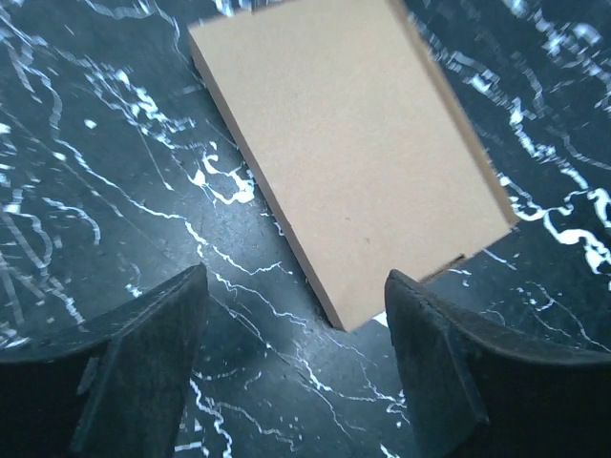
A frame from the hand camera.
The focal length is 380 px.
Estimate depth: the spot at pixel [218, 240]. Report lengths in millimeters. 236 mm
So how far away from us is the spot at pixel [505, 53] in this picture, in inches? 12.0 in
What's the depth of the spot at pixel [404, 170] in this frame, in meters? 0.232 m
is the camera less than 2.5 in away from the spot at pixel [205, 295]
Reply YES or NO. NO
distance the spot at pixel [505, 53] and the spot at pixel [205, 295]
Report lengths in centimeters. 31.0 cm
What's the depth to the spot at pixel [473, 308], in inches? 10.5 in
